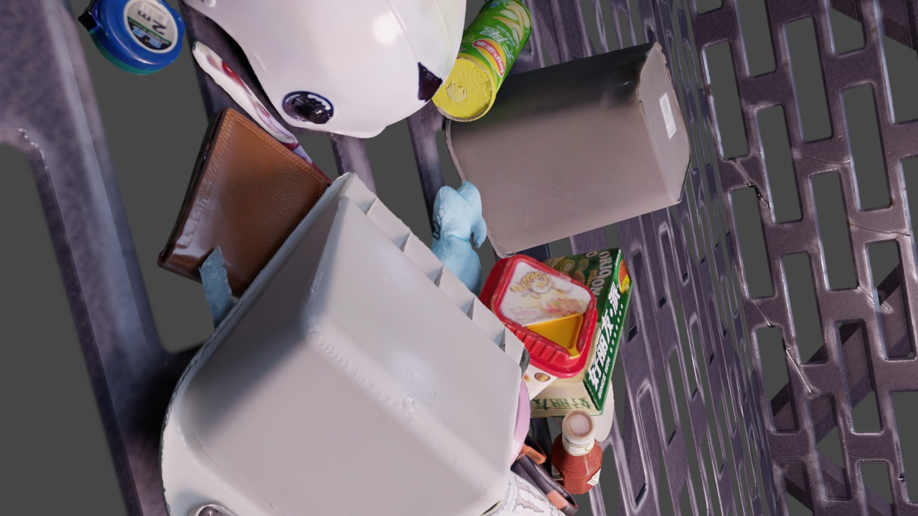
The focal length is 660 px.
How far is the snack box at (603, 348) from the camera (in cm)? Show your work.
Opposite edges: (607, 249), (592, 415)
Real size ≈ 20.5 cm
Size in pixels = √((607 - 592)² + (415 - 249)²) = 167 px
Distance from the camera = focal length × real size / size in pixels = 660 × 20.5 / 167 = 81.0 cm
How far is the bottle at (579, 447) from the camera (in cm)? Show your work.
Opposite edges: (576, 410), (576, 494)
Real size ≈ 9.8 cm
Size in pixels = 494 - 410 = 84 px
Distance from the camera = focal length × real size / size in pixels = 660 × 9.8 / 84 = 77.0 cm
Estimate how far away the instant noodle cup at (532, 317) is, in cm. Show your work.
Opposite edges: (516, 254), (577, 375)
Real size ≈ 13.7 cm
Size in pixels = √((577 - 516)² + (375 - 254)²) = 136 px
Distance from the camera = focal length × real size / size in pixels = 660 × 13.7 / 136 = 66.5 cm
